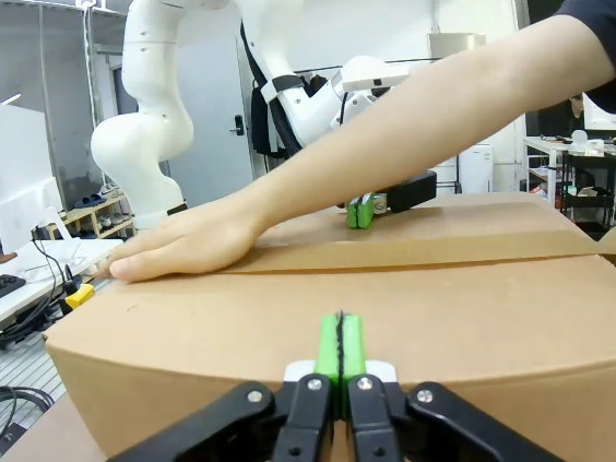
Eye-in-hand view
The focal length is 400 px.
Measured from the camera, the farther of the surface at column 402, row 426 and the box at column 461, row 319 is the box at column 461, row 319.
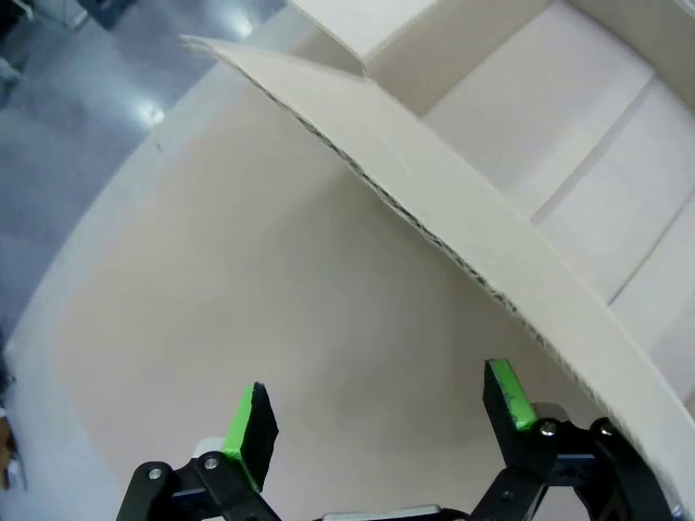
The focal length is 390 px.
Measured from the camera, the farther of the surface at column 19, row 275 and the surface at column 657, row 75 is the surface at column 19, row 275.
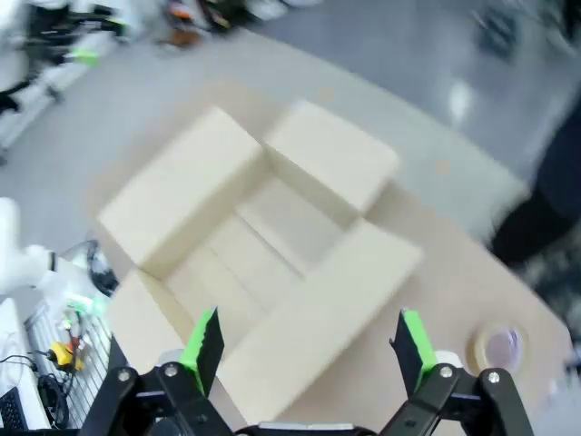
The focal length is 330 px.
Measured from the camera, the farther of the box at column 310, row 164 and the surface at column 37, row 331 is the surface at column 37, row 331.
